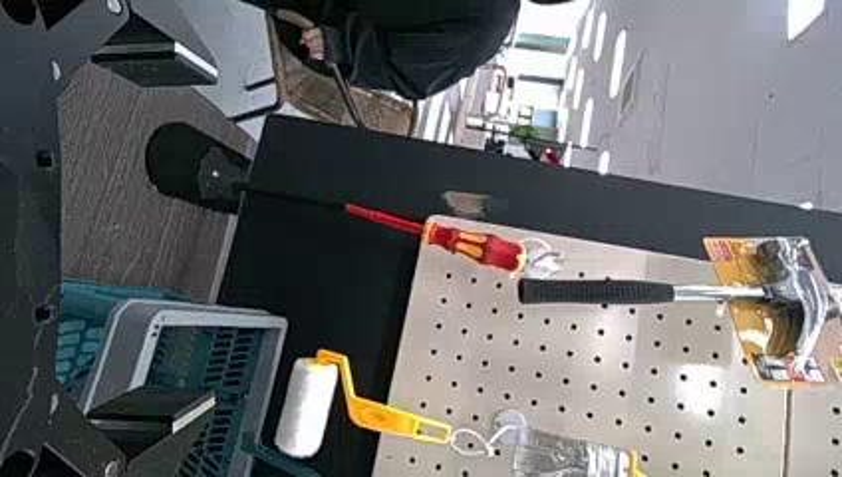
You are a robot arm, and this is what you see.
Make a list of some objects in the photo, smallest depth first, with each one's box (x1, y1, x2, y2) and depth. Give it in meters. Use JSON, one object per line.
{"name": "white paint roller", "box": [274, 358, 338, 459], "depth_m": 0.386}
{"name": "red screwdriver", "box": [346, 205, 526, 272], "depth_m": 0.389}
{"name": "white pegboard", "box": [375, 235, 784, 477], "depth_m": 0.441}

